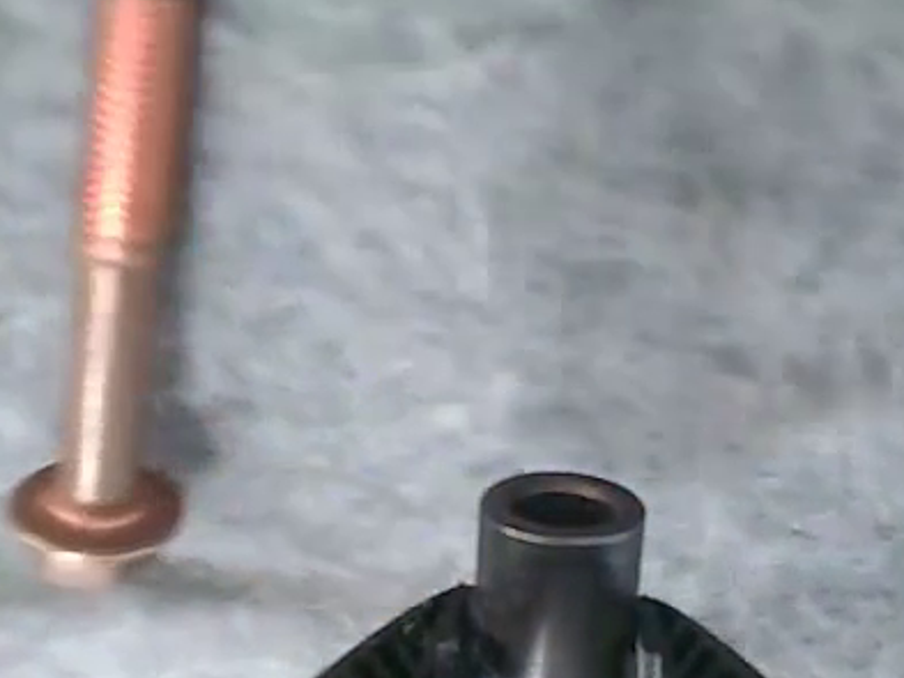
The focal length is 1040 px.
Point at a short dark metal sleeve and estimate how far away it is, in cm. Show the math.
Position in the image: (555, 603)
Edges: (476, 636), (630, 648)
Apparent size = √((630 - 476)² + (648 - 636)²) = 154 px
True size ≈ 1.7 cm
Depth = focal length × true size / apparent size = 1040 × 1.7 / 154 = 11.5 cm
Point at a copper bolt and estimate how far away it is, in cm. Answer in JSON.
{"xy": [95, 511], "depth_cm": 14.0}
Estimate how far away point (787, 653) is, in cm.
16.5
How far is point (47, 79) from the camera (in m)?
0.118
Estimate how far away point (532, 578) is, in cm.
10.8
